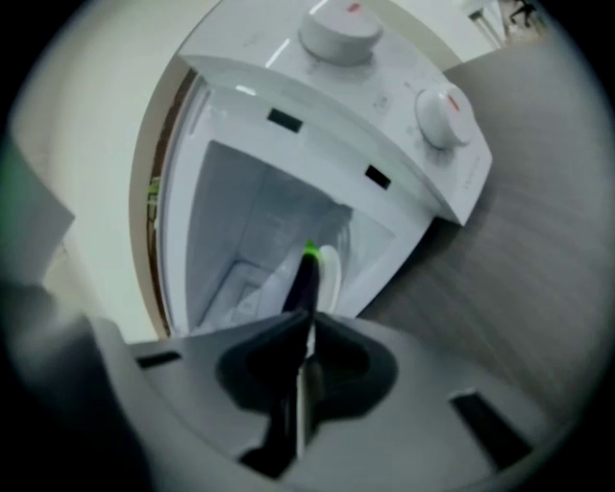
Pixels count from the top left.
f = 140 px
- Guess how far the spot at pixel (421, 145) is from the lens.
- About 0.062 m from the camera.
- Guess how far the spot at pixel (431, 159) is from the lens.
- About 0.065 m from the camera.
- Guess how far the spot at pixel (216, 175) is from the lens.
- About 0.109 m from the camera.
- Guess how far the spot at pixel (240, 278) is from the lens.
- About 0.353 m from the camera.
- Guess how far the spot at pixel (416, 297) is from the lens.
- About 0.122 m from the camera.
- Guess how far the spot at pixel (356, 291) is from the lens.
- About 0.149 m from the camera.
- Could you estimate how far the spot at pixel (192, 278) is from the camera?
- That's 0.139 m.
